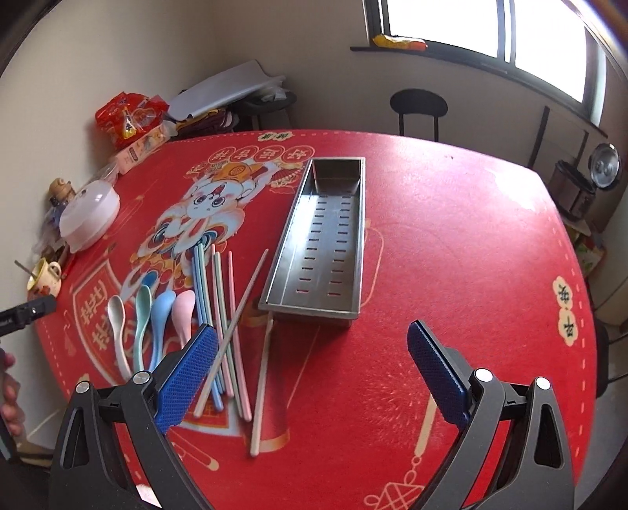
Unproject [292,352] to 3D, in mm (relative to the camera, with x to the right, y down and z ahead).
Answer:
(-18, 95, 239)

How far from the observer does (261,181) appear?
1.460 ft

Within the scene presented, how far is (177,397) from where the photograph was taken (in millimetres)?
67

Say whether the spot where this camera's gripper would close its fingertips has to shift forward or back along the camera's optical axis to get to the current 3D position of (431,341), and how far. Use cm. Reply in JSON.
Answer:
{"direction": "back", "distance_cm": 4.2}

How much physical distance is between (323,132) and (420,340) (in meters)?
0.582

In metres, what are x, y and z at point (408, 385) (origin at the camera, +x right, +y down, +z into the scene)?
(0.096, 0.121, 0.200)

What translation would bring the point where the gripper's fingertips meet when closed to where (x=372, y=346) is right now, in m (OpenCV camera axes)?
(0.063, 0.050, 0.102)

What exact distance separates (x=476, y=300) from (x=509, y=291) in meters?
0.060

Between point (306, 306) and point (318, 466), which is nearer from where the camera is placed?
point (318, 466)

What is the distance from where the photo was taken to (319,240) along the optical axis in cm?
32.7

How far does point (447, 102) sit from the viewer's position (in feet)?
2.793

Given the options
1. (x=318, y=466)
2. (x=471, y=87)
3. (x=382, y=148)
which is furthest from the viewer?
(x=471, y=87)

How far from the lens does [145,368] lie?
0.783 feet

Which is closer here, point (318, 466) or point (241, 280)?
point (318, 466)

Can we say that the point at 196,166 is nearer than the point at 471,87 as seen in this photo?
Yes

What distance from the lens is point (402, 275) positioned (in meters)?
0.277

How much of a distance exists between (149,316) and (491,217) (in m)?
0.543

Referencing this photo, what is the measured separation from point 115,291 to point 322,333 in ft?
1.203

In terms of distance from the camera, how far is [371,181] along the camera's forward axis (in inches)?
15.66

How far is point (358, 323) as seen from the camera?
0.818 ft

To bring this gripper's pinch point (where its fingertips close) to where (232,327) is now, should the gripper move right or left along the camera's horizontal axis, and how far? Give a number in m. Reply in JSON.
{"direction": "left", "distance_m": 0.087}

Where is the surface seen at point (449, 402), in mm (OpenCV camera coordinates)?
(50, 51, 66)

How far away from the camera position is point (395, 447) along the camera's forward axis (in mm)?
164

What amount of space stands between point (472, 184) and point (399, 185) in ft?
0.518

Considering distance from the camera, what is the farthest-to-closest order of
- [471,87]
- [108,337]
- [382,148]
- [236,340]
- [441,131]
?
1. [441,131]
2. [471,87]
3. [382,148]
4. [108,337]
5. [236,340]

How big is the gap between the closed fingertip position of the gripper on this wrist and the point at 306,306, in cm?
14.1

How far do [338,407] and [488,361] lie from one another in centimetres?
16.8
